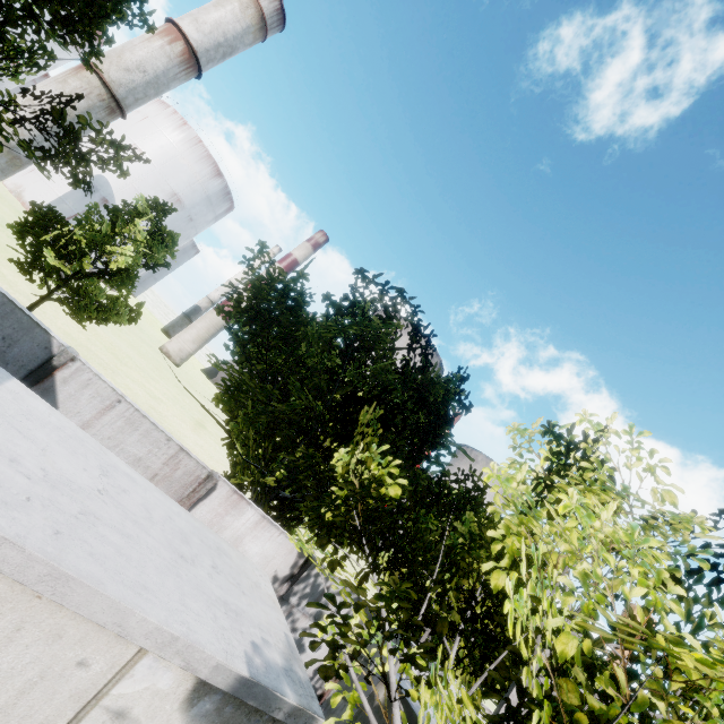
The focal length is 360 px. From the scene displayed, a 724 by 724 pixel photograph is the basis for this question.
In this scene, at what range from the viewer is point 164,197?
75500 mm

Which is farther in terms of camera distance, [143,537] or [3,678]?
[143,537]

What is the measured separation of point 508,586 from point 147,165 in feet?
303

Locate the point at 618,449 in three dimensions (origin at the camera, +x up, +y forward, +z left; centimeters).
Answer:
(-103, 427, -302)

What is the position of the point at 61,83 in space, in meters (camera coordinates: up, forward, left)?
(29.01, 37.66, 31.24)

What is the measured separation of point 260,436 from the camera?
8.38m

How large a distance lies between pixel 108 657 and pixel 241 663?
1032 millimetres

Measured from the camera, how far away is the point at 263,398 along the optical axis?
8406mm

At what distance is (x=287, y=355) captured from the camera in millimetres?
9133

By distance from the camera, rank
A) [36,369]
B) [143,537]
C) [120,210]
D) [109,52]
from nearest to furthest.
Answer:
[143,537]
[36,369]
[120,210]
[109,52]

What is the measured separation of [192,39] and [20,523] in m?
58.7

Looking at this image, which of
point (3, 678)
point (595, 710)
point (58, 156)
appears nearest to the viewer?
point (3, 678)

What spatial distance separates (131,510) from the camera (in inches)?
141

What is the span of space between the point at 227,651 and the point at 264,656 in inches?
23.0

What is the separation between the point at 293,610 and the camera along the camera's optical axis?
758cm

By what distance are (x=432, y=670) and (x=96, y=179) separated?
302 feet

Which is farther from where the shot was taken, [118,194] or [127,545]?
[118,194]

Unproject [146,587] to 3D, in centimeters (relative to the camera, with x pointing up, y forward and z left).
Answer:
(-176, 283, 168)

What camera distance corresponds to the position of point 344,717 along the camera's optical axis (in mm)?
4277

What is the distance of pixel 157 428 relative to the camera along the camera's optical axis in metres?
5.77

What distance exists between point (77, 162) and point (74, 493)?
9.67 metres

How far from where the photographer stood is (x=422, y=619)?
13.2 meters
